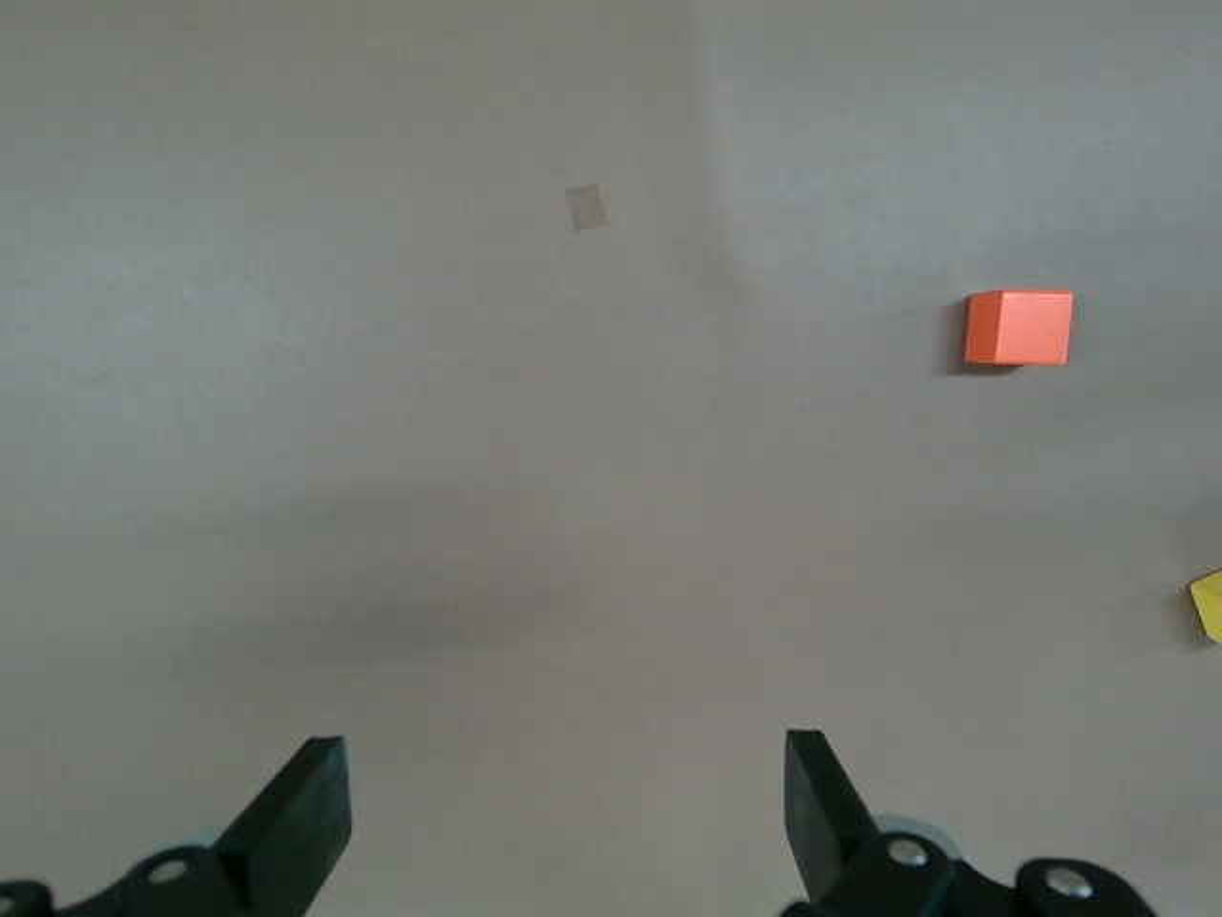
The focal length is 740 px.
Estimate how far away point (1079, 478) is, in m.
0.558
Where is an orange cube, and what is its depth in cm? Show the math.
Location: (1016, 327)
Opposite edges: (1018, 291), (1018, 365)
Span in the image = 365 − 291 = 74 px
True span ≈ 5.0 cm
Distance from the camera = focal length × true span ÷ span in the image = 740 × 5.0 ÷ 74 = 50.0 cm
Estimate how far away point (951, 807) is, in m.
0.604
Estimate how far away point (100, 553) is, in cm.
57.4
